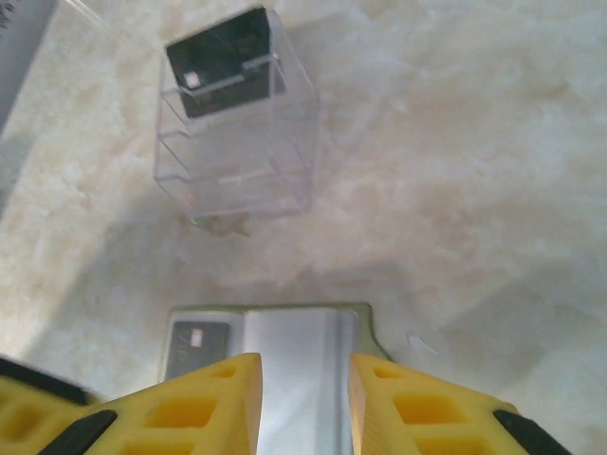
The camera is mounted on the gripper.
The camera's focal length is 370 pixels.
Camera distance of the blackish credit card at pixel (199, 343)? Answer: 9.8 in.
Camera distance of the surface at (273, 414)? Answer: 8.1 in.
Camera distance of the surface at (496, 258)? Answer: 7.4 in.
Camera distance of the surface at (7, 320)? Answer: 15.6 in.
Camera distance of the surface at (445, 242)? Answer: 8.0 in.
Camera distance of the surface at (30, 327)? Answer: 14.6 in.
